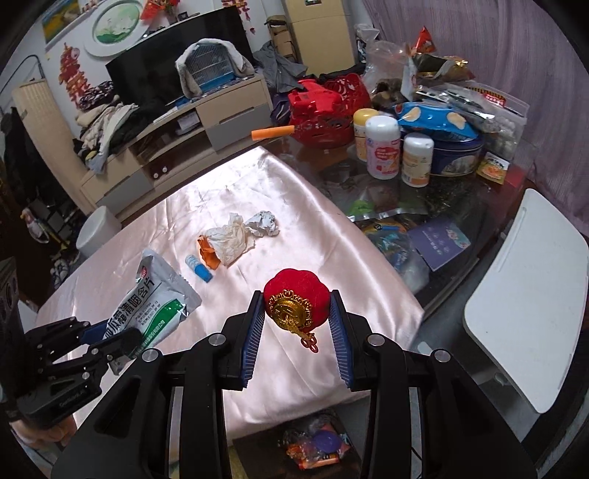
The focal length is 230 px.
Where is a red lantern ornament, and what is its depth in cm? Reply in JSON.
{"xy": [296, 297], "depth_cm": 10.9}
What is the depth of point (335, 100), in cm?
42.3
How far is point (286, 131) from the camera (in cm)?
43.3
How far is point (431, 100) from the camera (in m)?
0.318
